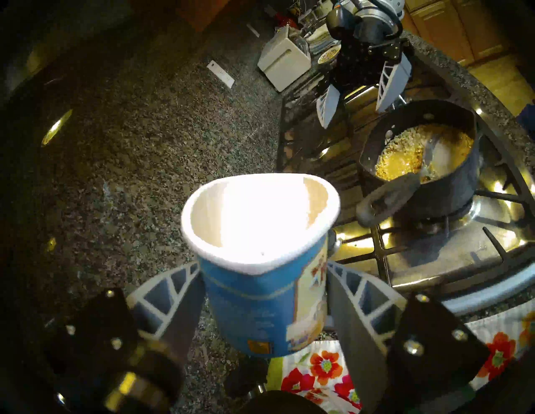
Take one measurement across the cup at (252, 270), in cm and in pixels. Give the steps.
Physical size: about 11.2 cm
Edge pixels: (242, 352), (265, 174)
Size in the image = sqrt((265 - 242)^2 + (352 - 174)^2) = 179 px
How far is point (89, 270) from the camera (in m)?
0.259
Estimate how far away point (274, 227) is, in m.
0.152
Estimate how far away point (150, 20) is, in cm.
51.3
